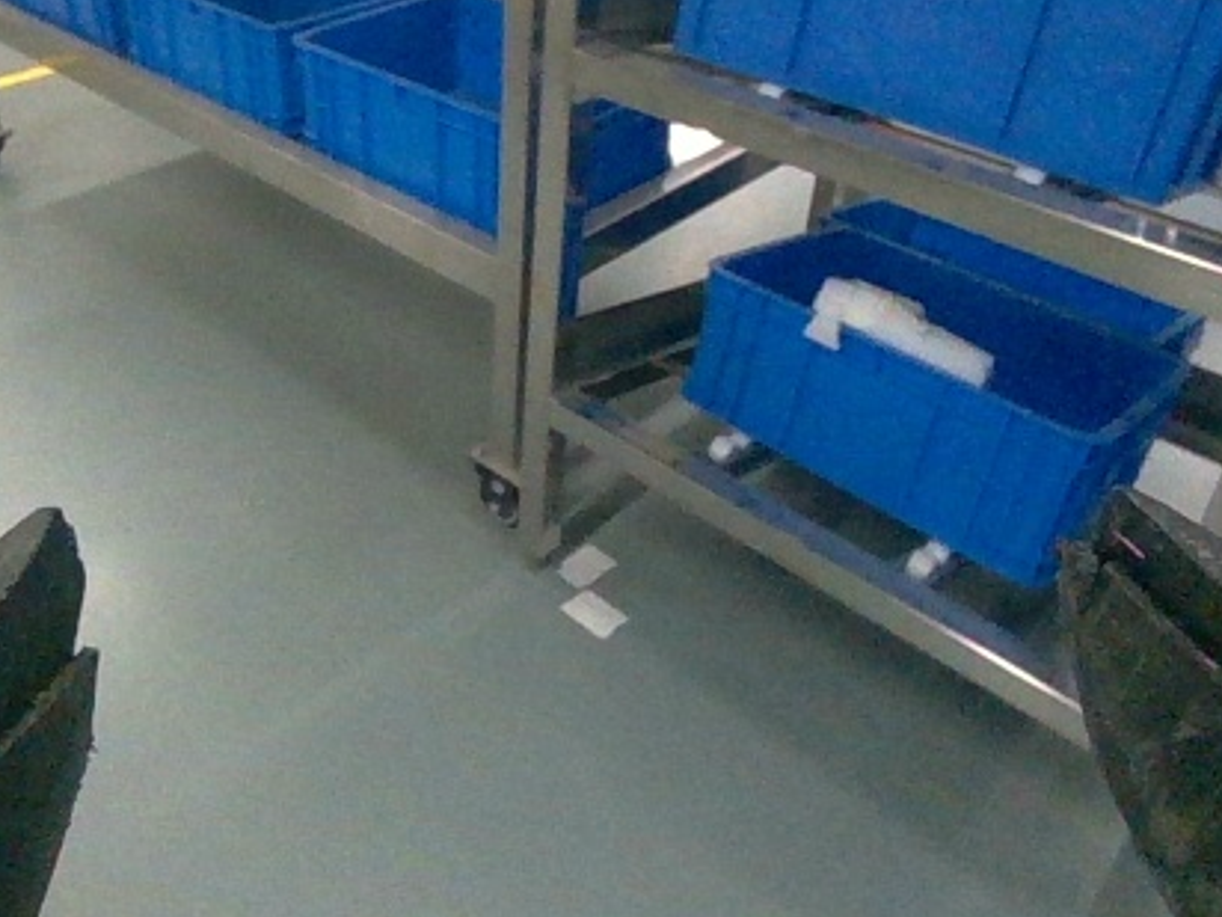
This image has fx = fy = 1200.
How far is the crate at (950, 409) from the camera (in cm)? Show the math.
True size ≈ 43.0 cm
Edges: (706, 311), (1124, 480)
Size in pixels = √((1124 − 706)² + (480 − 311)²) = 451 px
Distance = focal length × true size ÷ size in pixels = 1200 × 43.0 ÷ 451 = 114.4 cm
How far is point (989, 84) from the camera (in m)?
0.925
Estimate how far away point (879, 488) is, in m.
1.201
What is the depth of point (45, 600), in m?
0.093
